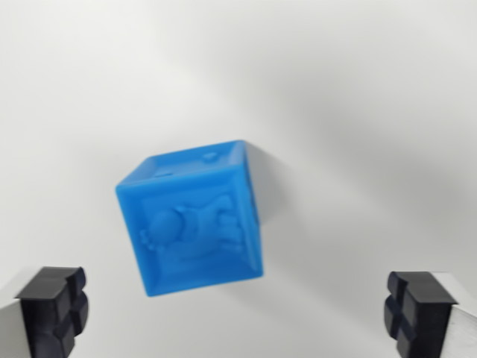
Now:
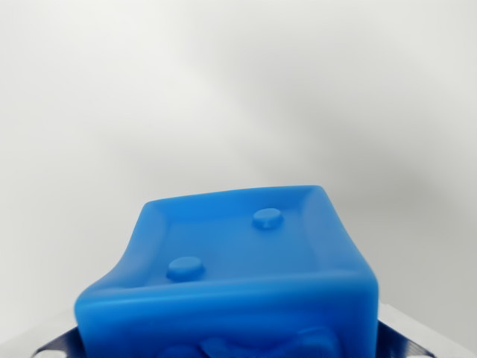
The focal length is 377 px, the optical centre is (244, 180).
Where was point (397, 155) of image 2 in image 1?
[415, 174]
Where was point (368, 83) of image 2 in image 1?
[375, 90]
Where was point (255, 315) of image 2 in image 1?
moved
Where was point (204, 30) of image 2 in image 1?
[172, 38]
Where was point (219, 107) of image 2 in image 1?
[196, 128]
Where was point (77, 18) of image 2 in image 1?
[19, 33]
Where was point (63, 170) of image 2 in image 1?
[19, 212]
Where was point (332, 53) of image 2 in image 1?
[328, 56]
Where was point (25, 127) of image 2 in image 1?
out of view
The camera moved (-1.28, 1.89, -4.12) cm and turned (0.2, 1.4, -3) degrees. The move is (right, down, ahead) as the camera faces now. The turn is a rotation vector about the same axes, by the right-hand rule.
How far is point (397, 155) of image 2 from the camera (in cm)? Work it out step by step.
Same point in image 1: (415, 174)
Lens distortion: small
Without the rotation = (415, 174) rotated by (-0.2, -1.4, 3) degrees = (404, 184)
Disparity in y = 184 − 155 = 29 px
Pixels from centre = 184 − 180 = 4 px
Depth = (focal length × move down − pixels from centre × move ahead) / disparity = (377 × 1.89 − 4 × (-4.12)) / 29 = (712.53 − (-16.48)) / 29 = 729.01 / 29 = 25.1 cm
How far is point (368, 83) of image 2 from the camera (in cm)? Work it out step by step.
Same point in image 1: (375, 90)
Lens distortion: small
Without the rotation = (375, 90) rotated by (-0.2, -1.4, 3) degrees = (369, 99)
Disparity in y = 99 − 83 = 16 px
Pixels from centre = 99 − 180 = -81 px
Depth = (focal length × move down − pixels from centre × move ahead) / disparity = (377 × 1.89 − (-81) × (-4.12)) / 16 = (712.53 − 333.72) / 16 = 378.81 / 16 = 23.7 cm
